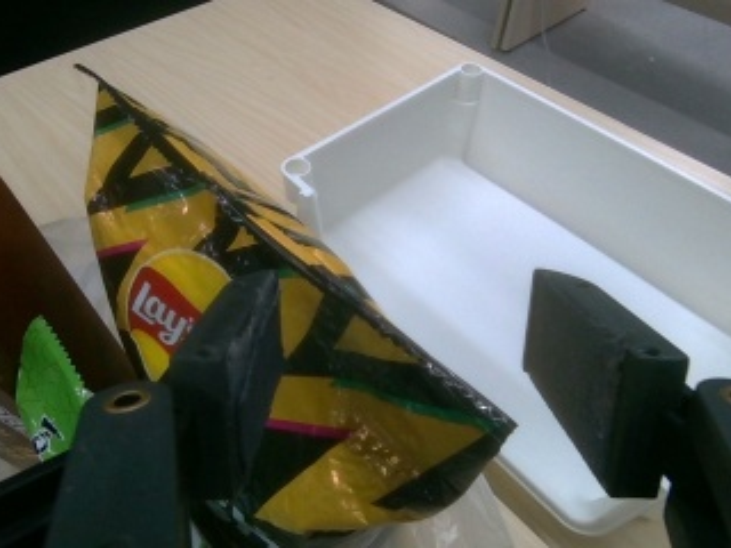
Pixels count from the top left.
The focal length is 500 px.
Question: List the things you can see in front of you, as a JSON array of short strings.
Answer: ["yellow and black Lay's chip bag", "white plastic tray", "green packet", "dark brown object", "clear plastic", "light wooden table", "black gripper fingers"]

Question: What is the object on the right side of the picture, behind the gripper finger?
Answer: It is an open white plastic tray.

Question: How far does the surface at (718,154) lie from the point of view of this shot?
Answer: 1486 mm.

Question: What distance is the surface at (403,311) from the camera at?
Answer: 342 mm.

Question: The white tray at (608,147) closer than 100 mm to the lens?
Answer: No.

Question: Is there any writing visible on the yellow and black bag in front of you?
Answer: Yes, the bag has a brand name printed on it.

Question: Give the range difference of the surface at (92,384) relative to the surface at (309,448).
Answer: 83 mm.

